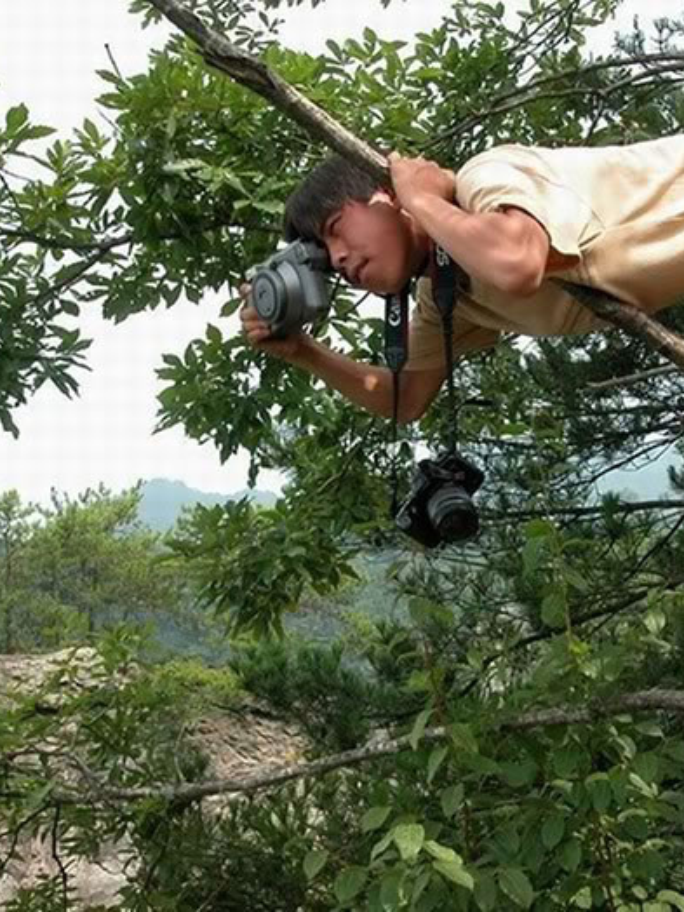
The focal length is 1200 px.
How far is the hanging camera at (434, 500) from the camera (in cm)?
209.4
